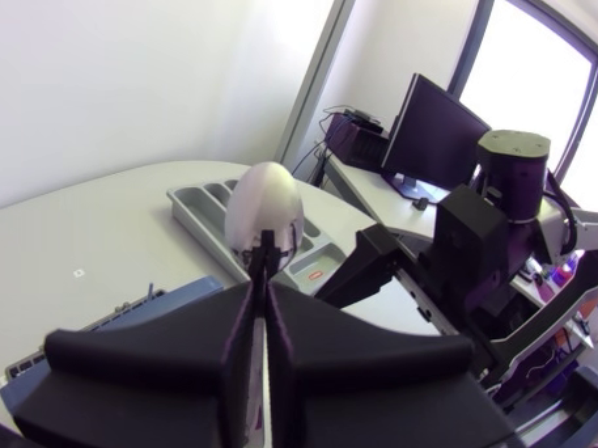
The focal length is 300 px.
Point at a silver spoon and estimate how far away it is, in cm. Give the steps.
Position in the image: (266, 211)
Edge pixels: (227, 209), (302, 217)
Span in the image = √((302 − 227)² + (217 − 209)²) = 75 px
True span ≈ 3.1 cm
Depth = focal length × true span / span in the image = 300 × 3.1 / 75 = 12.4 cm
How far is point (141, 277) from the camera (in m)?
0.481
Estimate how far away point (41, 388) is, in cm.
3.2
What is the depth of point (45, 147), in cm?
51.8
